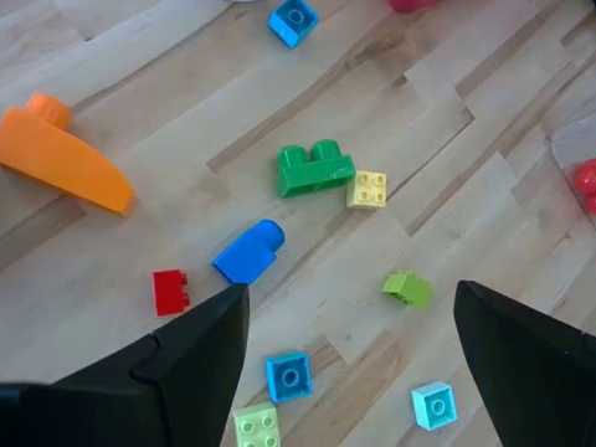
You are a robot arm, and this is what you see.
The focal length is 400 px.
Input: whats closer to the camera the spot at pixel (400, 123) or the spot at pixel (226, 322)
1) the spot at pixel (226, 322)
2) the spot at pixel (400, 123)
Output: 1)
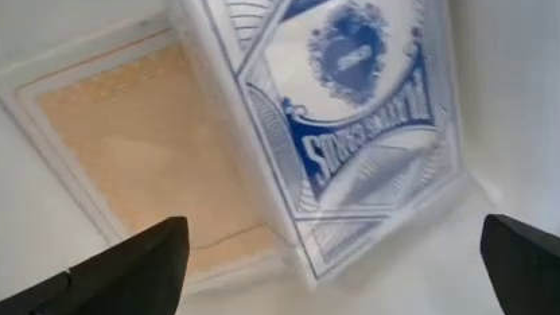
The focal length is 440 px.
Input: whats closer to the camera the spot at pixel (45, 62) or the spot at pixel (467, 186)
1) the spot at pixel (45, 62)
2) the spot at pixel (467, 186)
Output: 1)
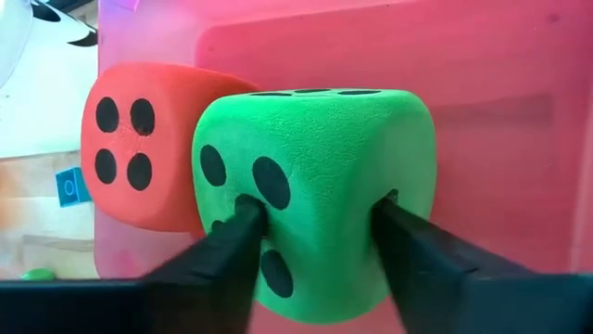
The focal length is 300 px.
Input: whats closer to the camera the spot at pixel (375, 109) or the spot at pixel (42, 58)
1) the spot at pixel (42, 58)
2) the spot at pixel (375, 109)
Output: 2)
